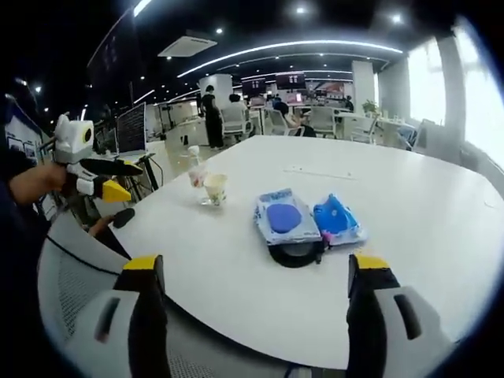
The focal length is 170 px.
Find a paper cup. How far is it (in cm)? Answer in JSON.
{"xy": [214, 181], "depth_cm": 44.6}
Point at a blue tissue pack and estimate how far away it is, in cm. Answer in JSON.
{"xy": [339, 226], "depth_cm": 31.2}
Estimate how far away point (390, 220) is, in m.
0.323
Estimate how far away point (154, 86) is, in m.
4.269
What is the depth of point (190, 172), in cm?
44.8
